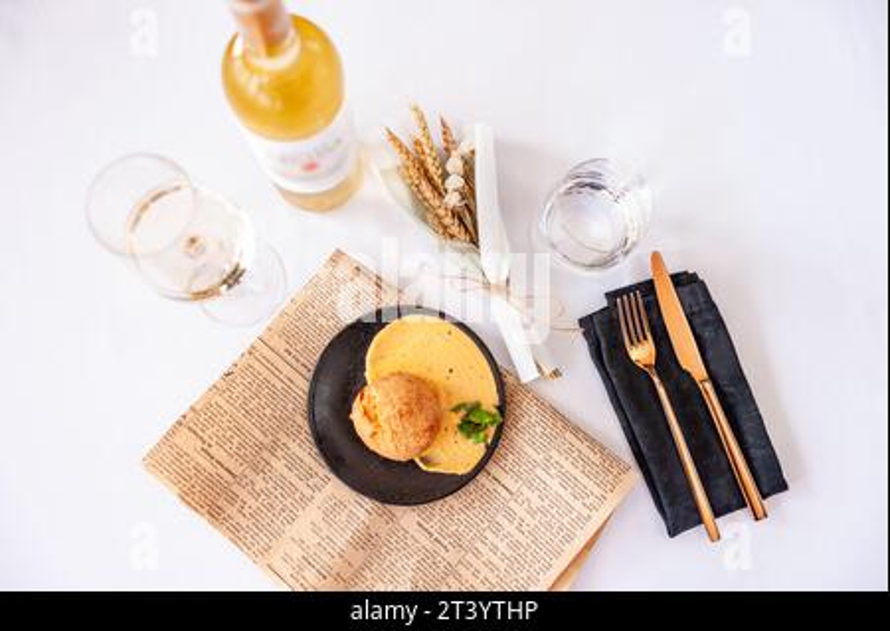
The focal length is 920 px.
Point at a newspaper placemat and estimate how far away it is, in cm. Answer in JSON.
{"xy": [351, 529], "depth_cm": 72.1}
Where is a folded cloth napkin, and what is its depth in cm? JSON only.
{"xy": [685, 404], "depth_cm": 71.1}
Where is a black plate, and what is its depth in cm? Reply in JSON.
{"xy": [343, 434], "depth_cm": 71.4}
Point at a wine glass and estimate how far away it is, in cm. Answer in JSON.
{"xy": [184, 240], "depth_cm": 65.1}
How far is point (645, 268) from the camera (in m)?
0.731
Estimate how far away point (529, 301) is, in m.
0.724
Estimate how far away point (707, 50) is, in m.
0.753
